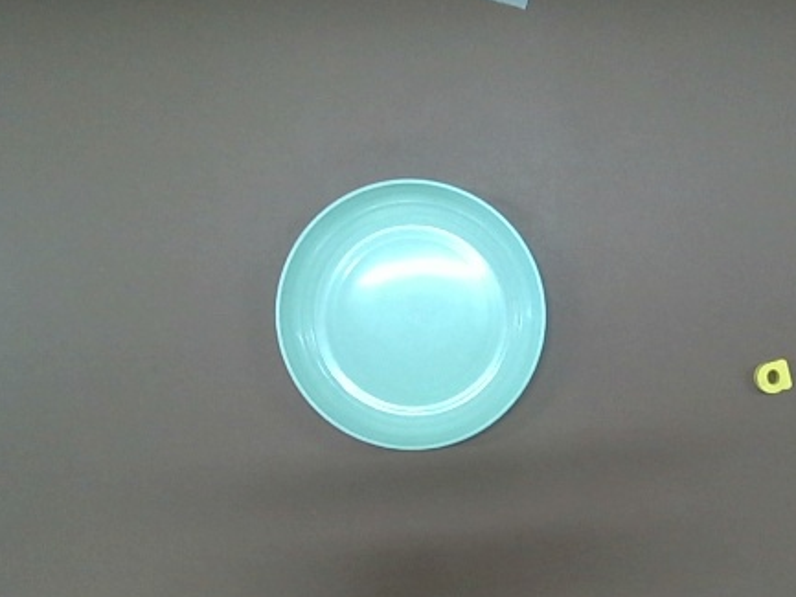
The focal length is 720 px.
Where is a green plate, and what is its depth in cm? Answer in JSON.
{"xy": [412, 296], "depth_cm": 53.9}
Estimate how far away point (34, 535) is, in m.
0.565
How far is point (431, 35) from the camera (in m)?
0.524
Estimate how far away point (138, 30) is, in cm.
52.2
